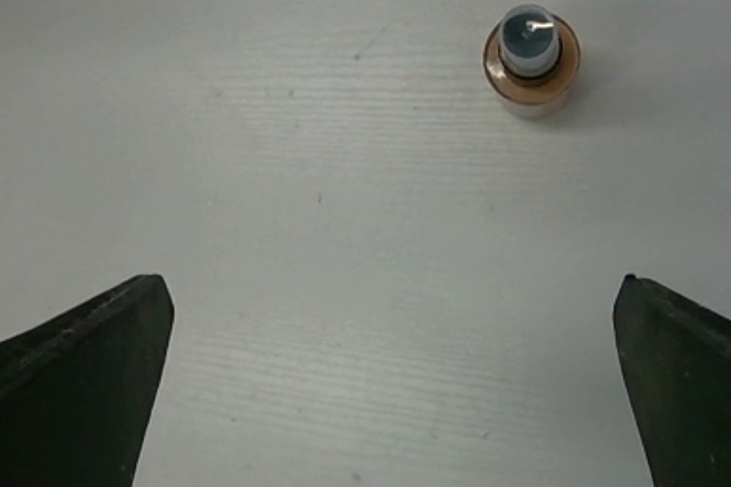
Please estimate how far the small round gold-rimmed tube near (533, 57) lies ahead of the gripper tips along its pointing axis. 10.9 cm
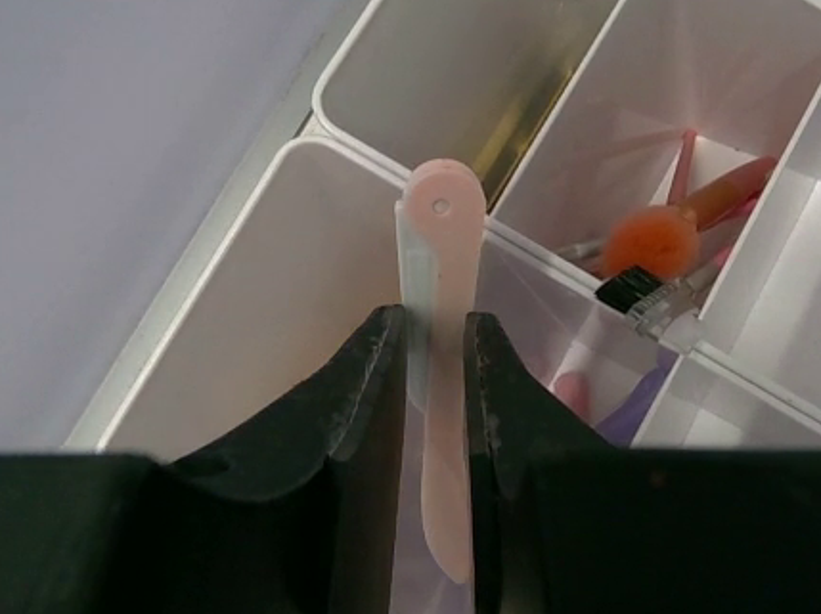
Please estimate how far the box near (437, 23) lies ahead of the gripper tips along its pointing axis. 9.6 cm
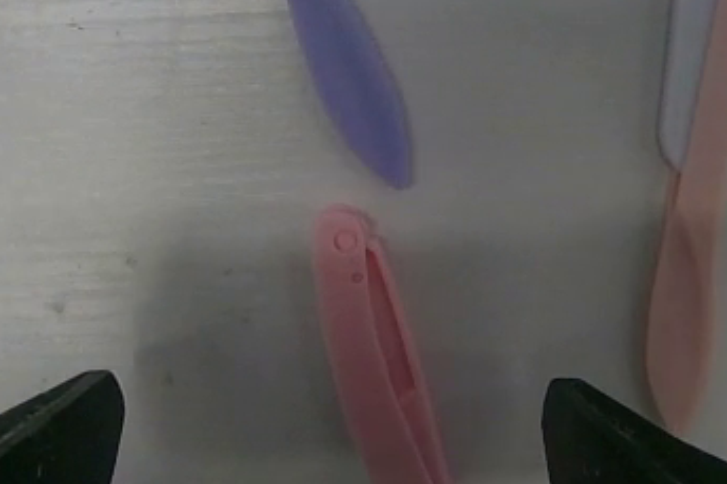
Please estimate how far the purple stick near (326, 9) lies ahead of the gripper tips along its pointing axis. 4.1 cm
